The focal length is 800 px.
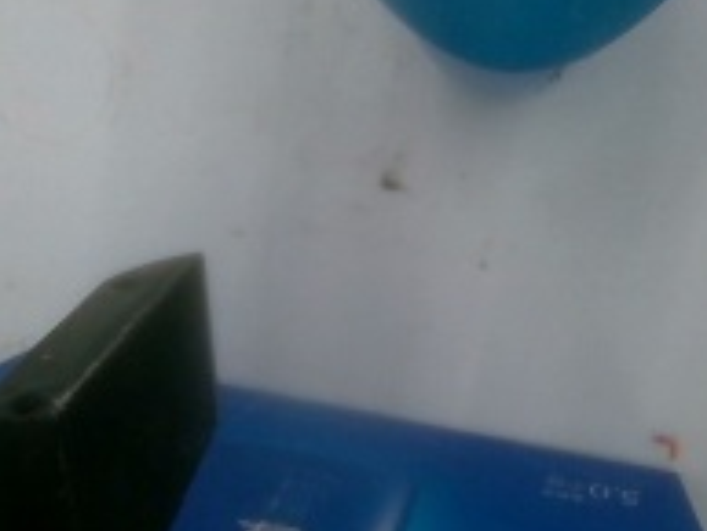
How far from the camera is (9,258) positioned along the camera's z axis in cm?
30.6

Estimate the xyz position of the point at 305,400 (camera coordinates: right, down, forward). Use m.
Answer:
(-0.017, 0.050, 0.295)

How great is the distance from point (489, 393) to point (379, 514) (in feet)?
0.250

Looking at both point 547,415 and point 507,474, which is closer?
point 507,474

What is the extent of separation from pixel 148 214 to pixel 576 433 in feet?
0.566

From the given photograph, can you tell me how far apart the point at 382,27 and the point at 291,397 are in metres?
0.135

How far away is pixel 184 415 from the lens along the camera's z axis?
98 millimetres

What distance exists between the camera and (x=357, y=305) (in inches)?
11.19

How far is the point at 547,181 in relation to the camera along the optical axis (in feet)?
0.863

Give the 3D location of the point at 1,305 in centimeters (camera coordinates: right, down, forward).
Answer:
(-13.1, 1.5, 31.0)

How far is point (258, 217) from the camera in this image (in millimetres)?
285

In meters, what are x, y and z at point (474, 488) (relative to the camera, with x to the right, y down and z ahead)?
(0.038, 0.069, 0.243)

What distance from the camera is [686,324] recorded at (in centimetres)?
26.4

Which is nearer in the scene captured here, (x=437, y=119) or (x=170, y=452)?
(x=170, y=452)

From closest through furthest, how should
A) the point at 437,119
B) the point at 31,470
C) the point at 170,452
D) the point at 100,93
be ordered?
the point at 31,470 → the point at 170,452 → the point at 437,119 → the point at 100,93

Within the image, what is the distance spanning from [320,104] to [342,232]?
0.044m

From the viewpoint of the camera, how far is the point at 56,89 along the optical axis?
0.289 meters

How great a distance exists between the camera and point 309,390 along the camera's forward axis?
0.965 feet

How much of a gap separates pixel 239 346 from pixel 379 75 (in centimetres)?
11.0

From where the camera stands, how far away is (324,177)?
27.7 cm

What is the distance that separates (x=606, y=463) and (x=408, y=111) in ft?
0.459

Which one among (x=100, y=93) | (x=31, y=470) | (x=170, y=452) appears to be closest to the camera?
(x=31, y=470)

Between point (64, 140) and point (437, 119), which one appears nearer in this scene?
point (437, 119)
